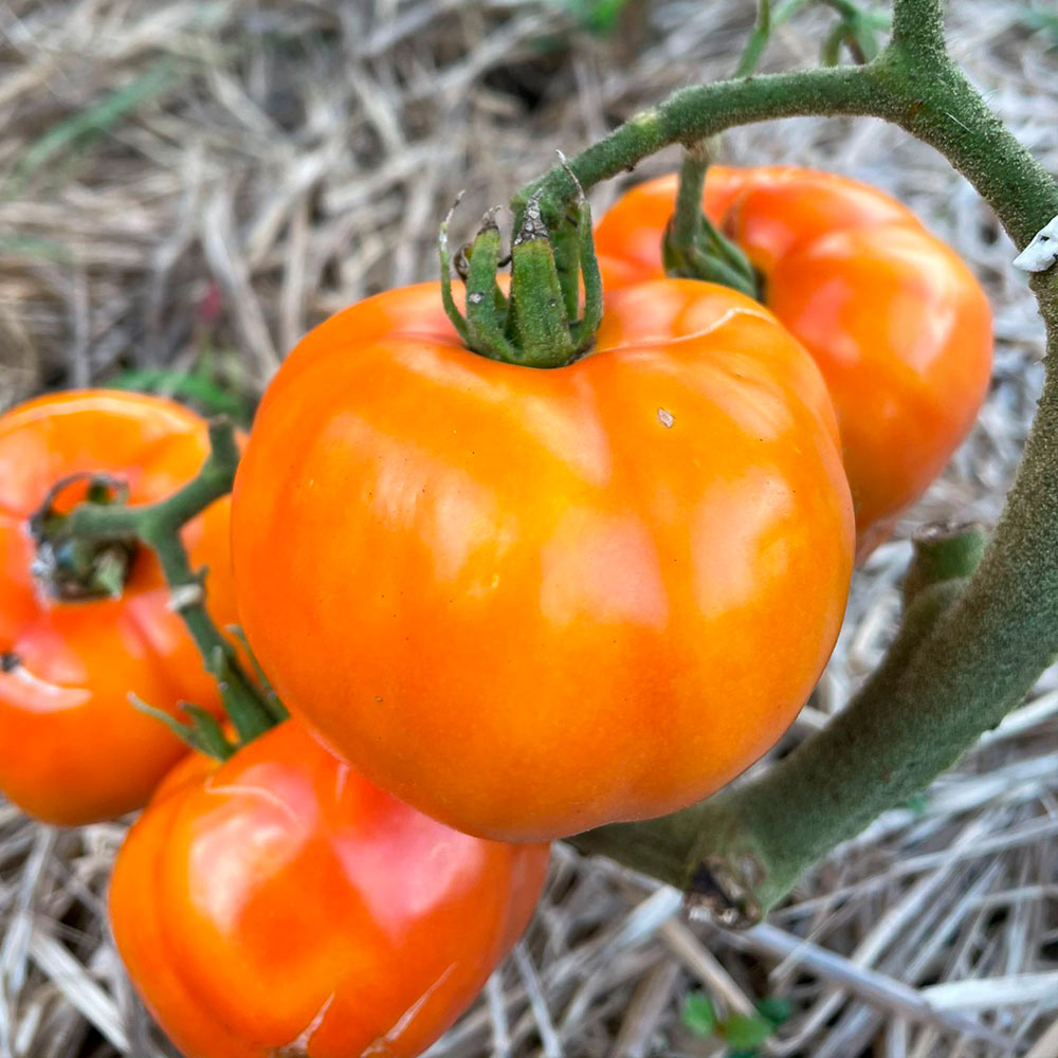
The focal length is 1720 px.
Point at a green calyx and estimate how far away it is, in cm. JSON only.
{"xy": [531, 293], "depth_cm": 21.6}
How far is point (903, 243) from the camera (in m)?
0.27
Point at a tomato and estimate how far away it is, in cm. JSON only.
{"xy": [545, 555], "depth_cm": 20.1}
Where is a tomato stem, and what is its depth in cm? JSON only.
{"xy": [190, 584], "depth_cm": 27.1}
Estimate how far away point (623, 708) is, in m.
0.21
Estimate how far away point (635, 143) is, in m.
0.22
